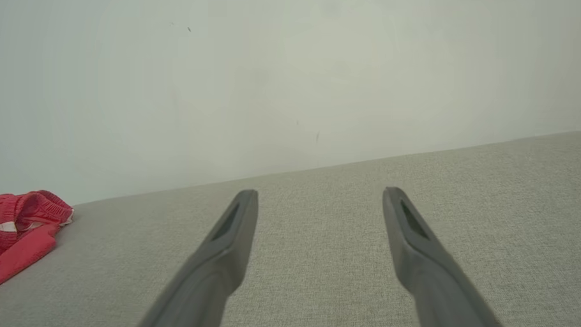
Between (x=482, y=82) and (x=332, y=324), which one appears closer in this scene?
(x=332, y=324)

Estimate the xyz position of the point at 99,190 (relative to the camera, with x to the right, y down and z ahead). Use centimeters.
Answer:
(-46.8, 6.8, 82.9)

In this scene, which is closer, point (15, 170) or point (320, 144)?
point (320, 144)

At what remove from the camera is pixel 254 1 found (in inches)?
22.62

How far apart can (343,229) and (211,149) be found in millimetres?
463

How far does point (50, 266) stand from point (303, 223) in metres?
0.328

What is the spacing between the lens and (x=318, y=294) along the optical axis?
0.247 m

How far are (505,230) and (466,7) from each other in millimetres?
412

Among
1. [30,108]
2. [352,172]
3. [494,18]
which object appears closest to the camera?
[352,172]

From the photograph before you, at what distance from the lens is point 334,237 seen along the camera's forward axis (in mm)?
303

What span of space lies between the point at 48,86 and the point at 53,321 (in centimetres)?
60.8

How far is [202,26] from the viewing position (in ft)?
2.011

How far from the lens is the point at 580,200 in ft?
0.842

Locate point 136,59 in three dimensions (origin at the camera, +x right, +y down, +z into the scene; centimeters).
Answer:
(-29.8, -20.3, 66.9)

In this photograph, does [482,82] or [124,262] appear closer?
[124,262]

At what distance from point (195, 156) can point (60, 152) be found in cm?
34.7

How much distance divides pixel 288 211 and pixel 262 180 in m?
0.127

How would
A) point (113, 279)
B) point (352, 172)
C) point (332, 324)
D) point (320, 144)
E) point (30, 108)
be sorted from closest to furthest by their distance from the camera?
1. point (332, 324)
2. point (113, 279)
3. point (352, 172)
4. point (320, 144)
5. point (30, 108)

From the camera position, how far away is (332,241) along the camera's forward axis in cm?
29.9

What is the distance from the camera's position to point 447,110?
55.9 centimetres

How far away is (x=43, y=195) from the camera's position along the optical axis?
0.532 m

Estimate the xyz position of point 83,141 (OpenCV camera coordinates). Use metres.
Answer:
(-0.472, -0.049, 0.781)

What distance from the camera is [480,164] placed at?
0.367 meters
